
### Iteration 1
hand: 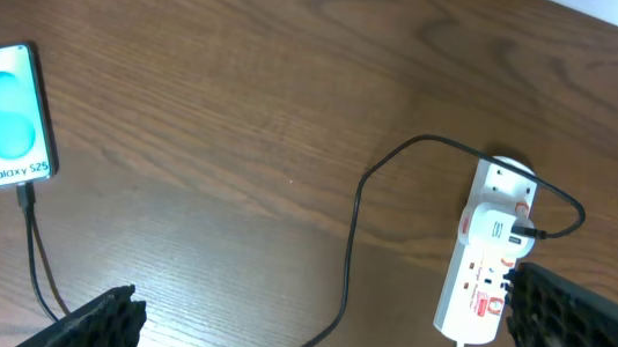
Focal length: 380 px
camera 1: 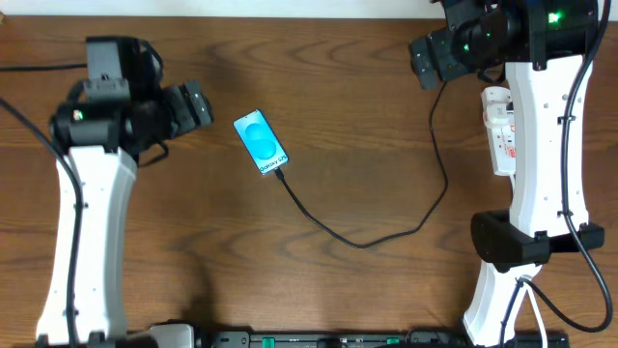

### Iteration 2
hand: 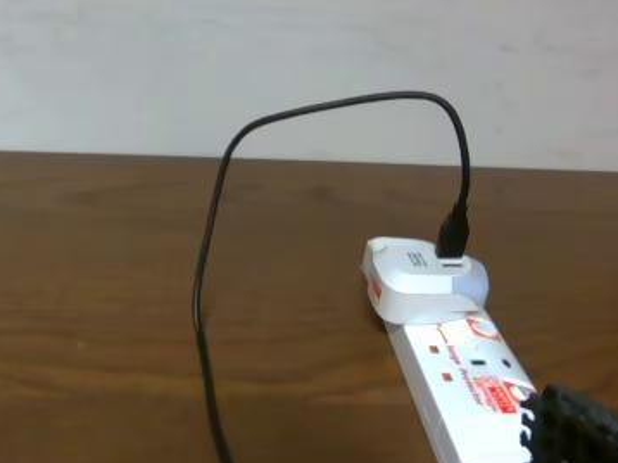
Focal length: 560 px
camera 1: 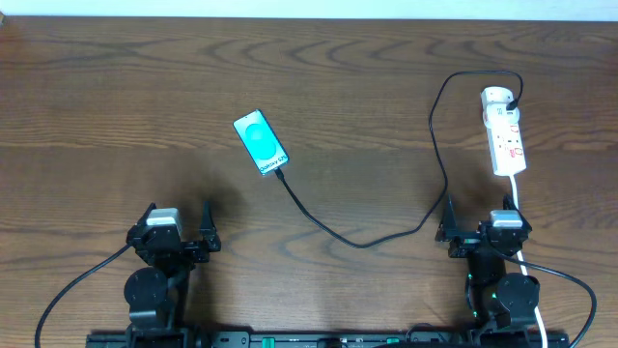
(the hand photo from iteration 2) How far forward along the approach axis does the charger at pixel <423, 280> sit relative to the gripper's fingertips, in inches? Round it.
9 in.
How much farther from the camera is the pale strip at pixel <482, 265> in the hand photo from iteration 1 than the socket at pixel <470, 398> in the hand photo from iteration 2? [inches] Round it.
4 in.
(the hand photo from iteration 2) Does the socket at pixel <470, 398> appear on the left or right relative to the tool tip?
Right.
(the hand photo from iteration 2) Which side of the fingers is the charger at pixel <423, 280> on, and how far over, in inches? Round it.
Right 4 in.
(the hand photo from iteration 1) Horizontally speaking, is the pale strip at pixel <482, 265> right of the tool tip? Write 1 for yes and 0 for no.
1
